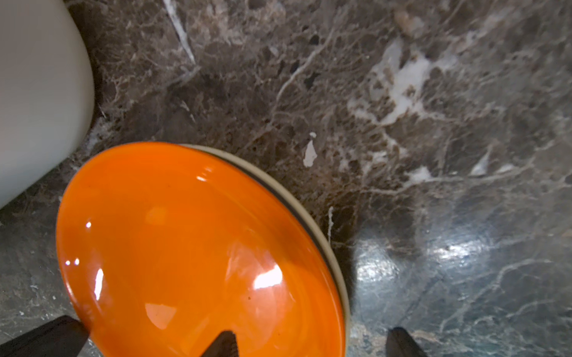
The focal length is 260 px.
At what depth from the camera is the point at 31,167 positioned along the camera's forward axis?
141mm

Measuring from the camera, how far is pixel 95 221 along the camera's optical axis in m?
0.13

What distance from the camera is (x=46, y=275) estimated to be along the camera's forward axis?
8.26 inches

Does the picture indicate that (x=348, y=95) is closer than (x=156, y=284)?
Yes

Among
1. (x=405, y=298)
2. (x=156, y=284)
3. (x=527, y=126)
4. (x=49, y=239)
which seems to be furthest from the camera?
(x=49, y=239)

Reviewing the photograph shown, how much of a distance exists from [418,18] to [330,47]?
3.3cm

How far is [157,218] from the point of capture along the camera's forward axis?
127 mm

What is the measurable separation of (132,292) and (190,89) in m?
0.10

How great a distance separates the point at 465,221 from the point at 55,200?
24.1cm

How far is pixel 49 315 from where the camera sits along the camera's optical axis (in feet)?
0.73

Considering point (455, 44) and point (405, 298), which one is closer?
point (455, 44)

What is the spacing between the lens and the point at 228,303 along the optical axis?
0.431 feet

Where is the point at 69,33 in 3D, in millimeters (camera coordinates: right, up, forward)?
(-96, 61, 132)

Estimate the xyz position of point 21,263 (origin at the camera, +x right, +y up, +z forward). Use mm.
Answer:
(-200, -62, 217)

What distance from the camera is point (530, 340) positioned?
0.10 meters

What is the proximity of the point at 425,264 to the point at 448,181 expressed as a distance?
3.7 cm

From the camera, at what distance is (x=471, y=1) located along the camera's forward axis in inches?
3.44
